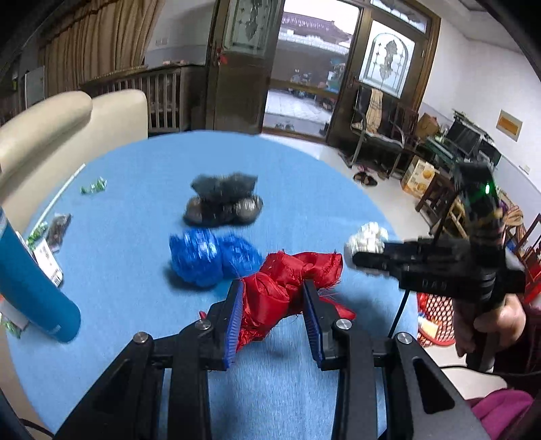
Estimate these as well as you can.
(1) What's the camera's distance to the crumpled red plastic bag at pixel 288,283? No need to be exact.
Solution: Roughly 12 centimeters.
(2) What's the z-distance of the blue table at pixel 135,176 from the camera? No need to be exact.
Solution: Roughly 41 centimeters.
(3) How far back is the spot at pixel 358,99 relative to the white tissue at pixel 367,237, as seen by the camera? No need to be exact.
Solution: Roughly 180 centimeters.
(4) Of the spot at pixel 239,84 and the spot at pixel 333,346, which lies nearer to the camera?
Solution: The spot at pixel 333,346.
